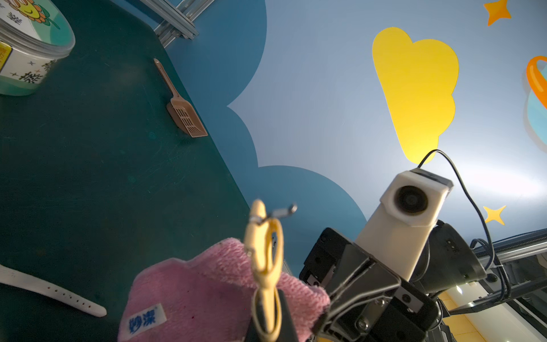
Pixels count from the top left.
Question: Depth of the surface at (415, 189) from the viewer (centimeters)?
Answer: 14.4 centimeters

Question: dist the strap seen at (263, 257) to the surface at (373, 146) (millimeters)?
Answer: 597 millimeters

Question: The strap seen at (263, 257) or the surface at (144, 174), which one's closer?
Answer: the strap seen at (263, 257)

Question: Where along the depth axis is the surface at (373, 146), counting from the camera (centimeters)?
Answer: 56.8 centimeters

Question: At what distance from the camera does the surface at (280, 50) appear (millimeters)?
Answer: 548 millimeters

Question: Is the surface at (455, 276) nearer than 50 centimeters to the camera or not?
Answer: yes

